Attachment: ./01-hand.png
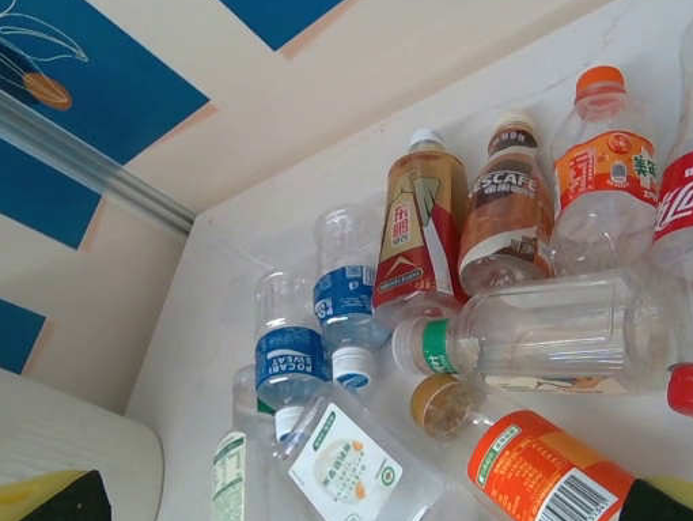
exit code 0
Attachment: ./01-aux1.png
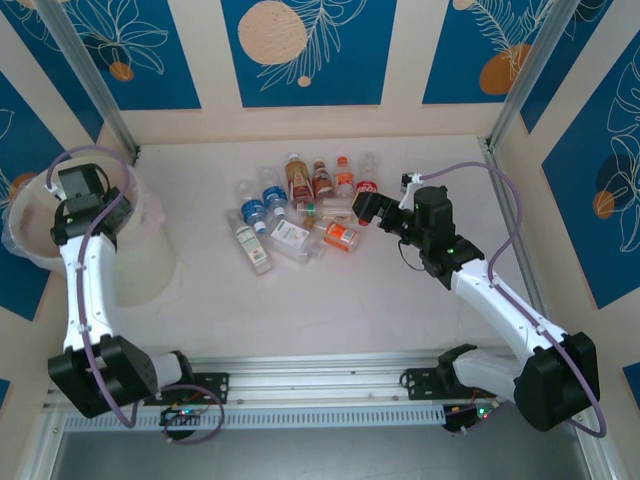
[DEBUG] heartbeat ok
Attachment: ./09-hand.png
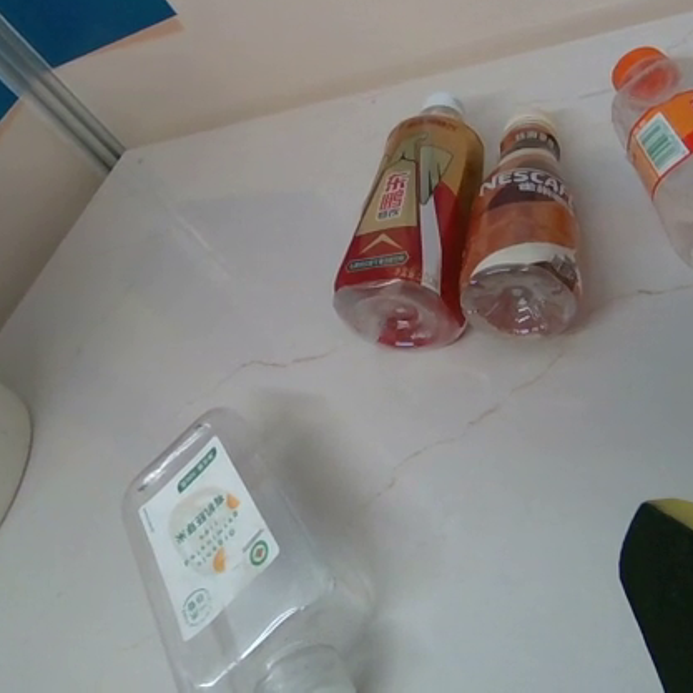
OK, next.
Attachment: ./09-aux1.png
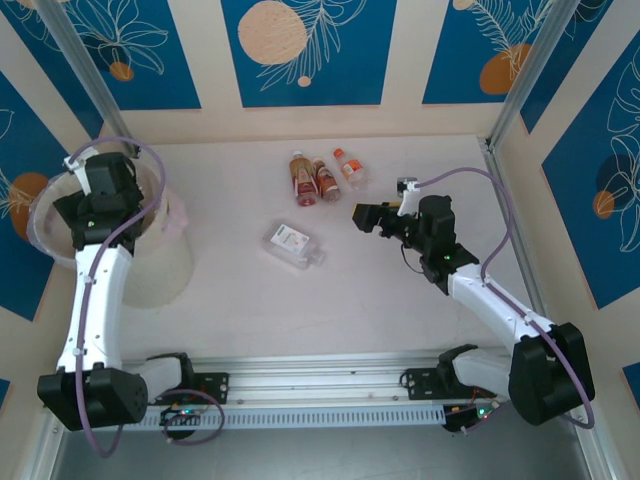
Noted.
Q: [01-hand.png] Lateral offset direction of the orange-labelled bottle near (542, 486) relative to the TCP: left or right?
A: Right.
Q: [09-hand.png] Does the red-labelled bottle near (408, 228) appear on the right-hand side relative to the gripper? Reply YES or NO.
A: YES.
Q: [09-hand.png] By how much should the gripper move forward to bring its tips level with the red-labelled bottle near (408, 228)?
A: About 26.3 cm.
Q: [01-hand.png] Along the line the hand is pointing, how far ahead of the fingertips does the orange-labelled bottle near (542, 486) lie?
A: About 11.3 cm.
